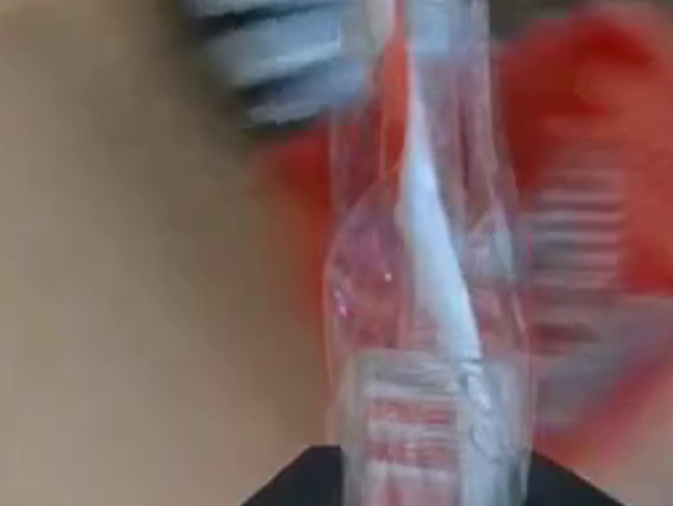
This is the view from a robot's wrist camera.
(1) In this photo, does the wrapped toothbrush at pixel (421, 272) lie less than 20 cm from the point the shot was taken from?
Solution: yes
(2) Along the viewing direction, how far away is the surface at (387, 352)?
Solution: 11.1 cm
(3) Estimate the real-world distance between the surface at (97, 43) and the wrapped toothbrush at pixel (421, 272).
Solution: 22.5 cm
